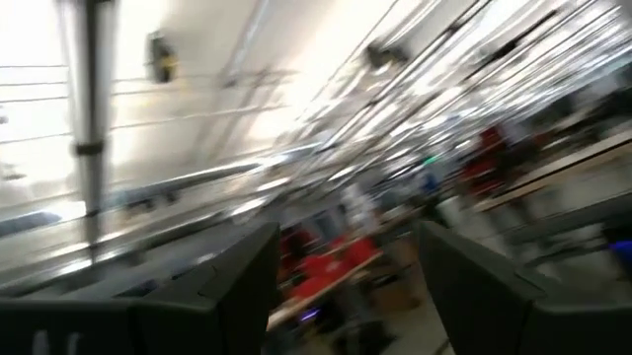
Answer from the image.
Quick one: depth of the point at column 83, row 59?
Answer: around 188cm
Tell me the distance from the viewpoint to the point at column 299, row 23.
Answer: around 273cm
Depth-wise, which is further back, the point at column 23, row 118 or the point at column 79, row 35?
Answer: the point at column 23, row 118
